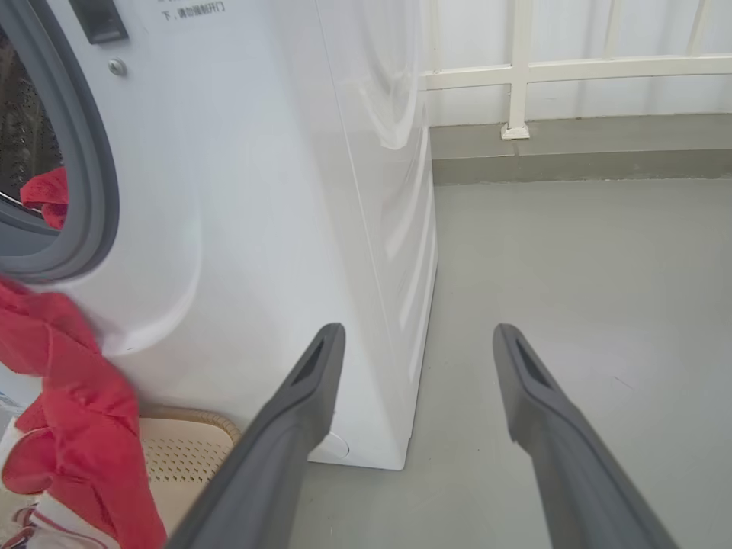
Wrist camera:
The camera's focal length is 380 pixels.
[request] Camera distance of the spot at [440, 97]? No need to be exact. Tell me briefly.
[reply] Approximately 1162 mm.
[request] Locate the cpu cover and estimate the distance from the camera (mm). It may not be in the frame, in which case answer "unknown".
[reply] unknown
[request] Between the spot at [721, 408] and the spot at [483, 155], how far is it? No need to be exact. Tell me briefly.
[reply] Looks like 791 mm.
